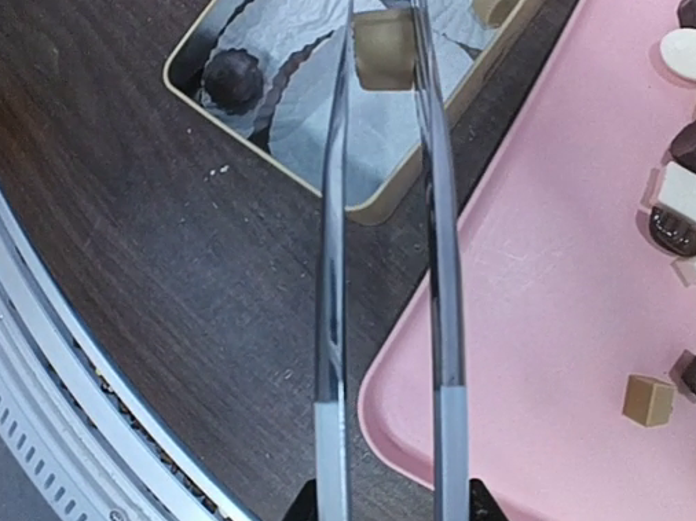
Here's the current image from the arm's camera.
The surface at (129, 151) is farther from the camera than the surface at (648, 353) by 55 mm.
Between the surface at (663, 99) and the surface at (227, 476), the distance is 299 mm.
The estimated distance from the surface at (636, 58) to the surface at (648, 353) is 149 mm.
Of the surface at (636, 58) and the surface at (227, 476), the one farther from the camera is the surface at (227, 476).
The camera is separated from the surface at (663, 99) by 187 mm.
